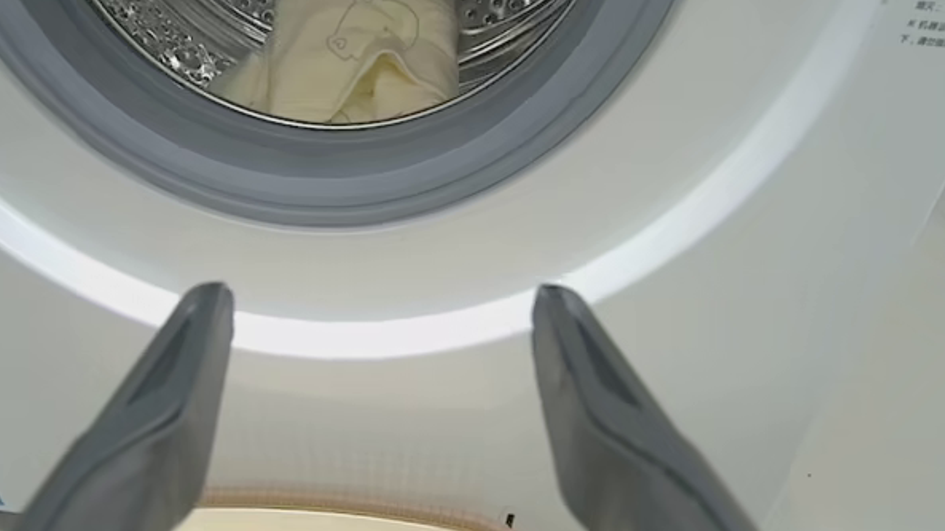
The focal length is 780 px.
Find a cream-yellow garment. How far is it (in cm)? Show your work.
Pixel: (357, 66)
Edges: (262, 50), (456, 42)
Apparent size = sqrt((456 - 262)^2 + (50 - 42)^2) = 194 px
Real size ≈ 13.4 cm
Distance from the camera = focal length * real size / apparent size = 780 * 13.4 / 194 = 53.9 cm
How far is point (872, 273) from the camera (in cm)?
36.2
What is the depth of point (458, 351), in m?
0.417
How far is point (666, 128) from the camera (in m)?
0.350
